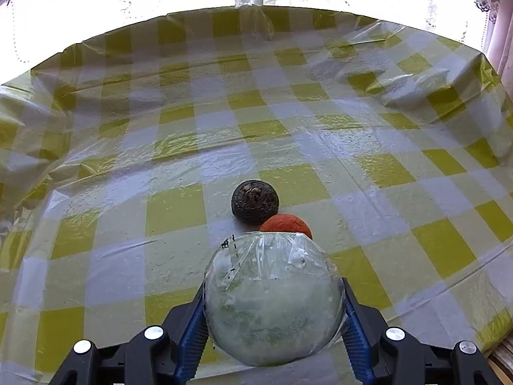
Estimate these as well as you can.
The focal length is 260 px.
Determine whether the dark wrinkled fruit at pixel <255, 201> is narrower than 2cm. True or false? False
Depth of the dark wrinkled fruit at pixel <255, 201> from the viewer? 19.8cm
